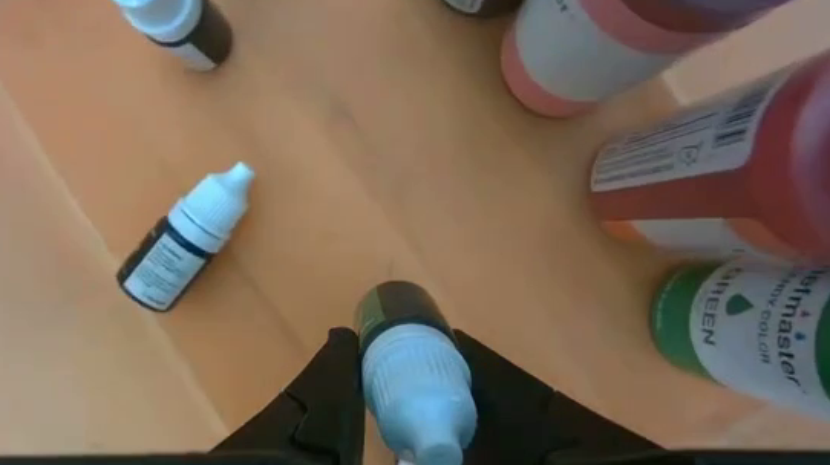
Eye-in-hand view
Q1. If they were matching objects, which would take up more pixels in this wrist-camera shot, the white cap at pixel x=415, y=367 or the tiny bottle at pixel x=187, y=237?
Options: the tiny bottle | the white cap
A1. the white cap

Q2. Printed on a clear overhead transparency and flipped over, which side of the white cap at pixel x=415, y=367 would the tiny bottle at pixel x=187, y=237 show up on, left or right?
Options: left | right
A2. right

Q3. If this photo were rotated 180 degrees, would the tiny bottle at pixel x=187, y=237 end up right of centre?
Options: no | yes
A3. yes

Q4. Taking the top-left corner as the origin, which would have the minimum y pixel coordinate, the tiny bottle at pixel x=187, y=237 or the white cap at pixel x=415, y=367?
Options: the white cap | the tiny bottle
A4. the tiny bottle

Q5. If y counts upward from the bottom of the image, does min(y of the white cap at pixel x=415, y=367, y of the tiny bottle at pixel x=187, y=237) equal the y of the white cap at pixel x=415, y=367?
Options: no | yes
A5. yes

